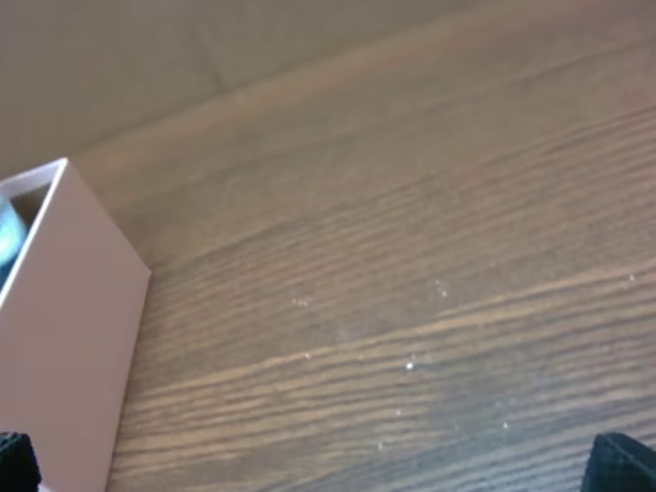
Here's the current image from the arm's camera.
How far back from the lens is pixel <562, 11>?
0.500 meters.

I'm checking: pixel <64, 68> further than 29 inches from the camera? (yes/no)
No.

